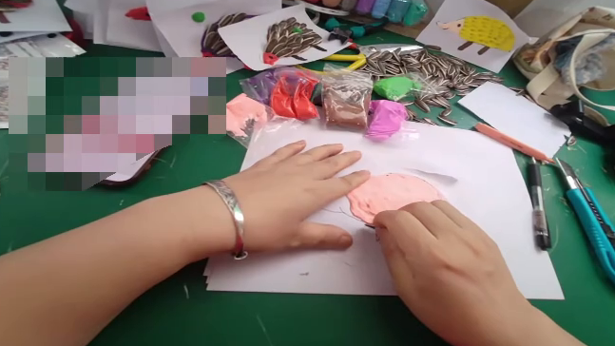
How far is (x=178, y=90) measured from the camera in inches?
11.12

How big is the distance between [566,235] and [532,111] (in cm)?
21.6

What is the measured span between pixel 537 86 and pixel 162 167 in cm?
48.3

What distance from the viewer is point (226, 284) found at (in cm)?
23.8

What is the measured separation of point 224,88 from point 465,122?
0.290 metres

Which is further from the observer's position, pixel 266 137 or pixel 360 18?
pixel 360 18

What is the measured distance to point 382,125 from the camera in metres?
0.302

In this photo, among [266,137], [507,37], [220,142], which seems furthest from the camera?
[507,37]

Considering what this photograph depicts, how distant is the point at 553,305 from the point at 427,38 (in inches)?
17.39

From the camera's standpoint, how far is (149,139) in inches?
11.15

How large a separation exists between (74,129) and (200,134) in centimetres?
9.2

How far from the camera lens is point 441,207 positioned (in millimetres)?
227

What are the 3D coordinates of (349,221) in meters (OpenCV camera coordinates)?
(0.037, 0.053, 0.268)

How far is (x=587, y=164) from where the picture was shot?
0.345 metres

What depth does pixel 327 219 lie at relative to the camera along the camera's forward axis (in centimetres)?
26.5

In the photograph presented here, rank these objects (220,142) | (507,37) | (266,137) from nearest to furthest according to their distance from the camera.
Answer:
(266,137), (220,142), (507,37)

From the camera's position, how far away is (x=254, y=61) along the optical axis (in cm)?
31.4

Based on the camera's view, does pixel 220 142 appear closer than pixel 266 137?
No

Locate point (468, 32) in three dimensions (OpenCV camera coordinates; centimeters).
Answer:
(24.1, -27.7, 37.2)

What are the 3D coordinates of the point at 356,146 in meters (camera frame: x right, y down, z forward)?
(0.051, -0.037, 0.301)

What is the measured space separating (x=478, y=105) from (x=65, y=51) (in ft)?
1.531

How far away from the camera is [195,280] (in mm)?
240
